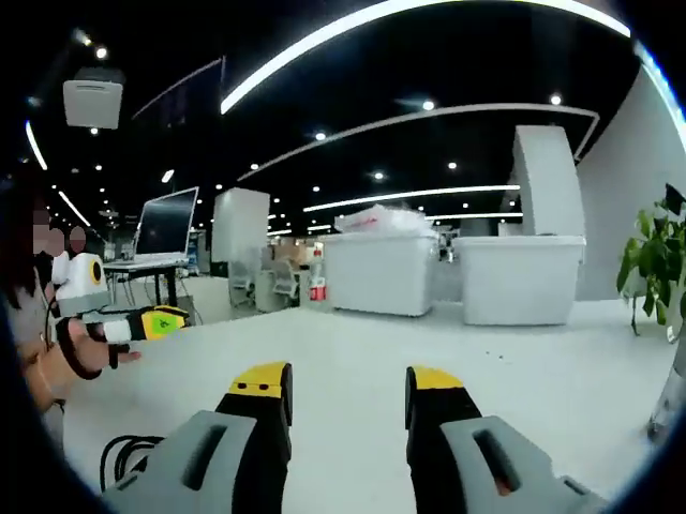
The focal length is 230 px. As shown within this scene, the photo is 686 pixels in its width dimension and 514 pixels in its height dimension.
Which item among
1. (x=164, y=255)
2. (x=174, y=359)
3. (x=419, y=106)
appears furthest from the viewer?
(x=419, y=106)

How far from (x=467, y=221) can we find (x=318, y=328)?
16.777ft

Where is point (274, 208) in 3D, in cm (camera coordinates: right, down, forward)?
(-207.8, -129.6, 560.4)

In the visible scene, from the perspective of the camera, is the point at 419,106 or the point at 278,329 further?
the point at 419,106

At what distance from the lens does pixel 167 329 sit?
0.536 feet

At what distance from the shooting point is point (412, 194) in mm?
4869

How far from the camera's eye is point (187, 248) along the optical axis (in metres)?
0.555

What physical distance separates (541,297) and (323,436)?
0.571 meters

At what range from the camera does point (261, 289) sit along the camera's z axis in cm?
351.3

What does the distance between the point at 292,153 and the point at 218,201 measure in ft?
7.479

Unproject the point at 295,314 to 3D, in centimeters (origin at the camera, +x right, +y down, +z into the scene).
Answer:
(-19.9, 19.2, 73.4)

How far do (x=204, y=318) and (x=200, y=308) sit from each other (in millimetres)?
88

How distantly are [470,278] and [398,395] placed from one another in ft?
1.264

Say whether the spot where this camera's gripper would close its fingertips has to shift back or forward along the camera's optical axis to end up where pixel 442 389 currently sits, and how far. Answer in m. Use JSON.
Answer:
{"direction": "back", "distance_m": 0.050}

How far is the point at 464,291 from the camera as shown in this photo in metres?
0.551

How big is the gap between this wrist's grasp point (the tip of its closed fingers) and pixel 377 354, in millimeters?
304

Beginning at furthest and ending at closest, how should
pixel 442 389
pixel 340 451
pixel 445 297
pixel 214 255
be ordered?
pixel 214 255
pixel 445 297
pixel 340 451
pixel 442 389

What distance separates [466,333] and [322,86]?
2774 millimetres

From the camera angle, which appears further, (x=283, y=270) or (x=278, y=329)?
(x=283, y=270)

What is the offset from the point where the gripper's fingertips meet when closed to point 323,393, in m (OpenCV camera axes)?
(-0.053, 0.127, 0.135)

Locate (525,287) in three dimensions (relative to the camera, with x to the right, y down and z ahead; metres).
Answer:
(0.430, 0.075, 0.447)

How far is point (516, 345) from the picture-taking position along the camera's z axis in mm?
356

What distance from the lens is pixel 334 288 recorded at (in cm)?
81.0

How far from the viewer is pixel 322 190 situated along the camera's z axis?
5292 mm

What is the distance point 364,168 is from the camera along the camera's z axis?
167.40 inches

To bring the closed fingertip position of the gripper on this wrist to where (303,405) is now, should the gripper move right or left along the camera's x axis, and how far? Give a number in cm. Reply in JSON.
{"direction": "left", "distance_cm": 7.3}

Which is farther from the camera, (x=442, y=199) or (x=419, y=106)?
(x=442, y=199)
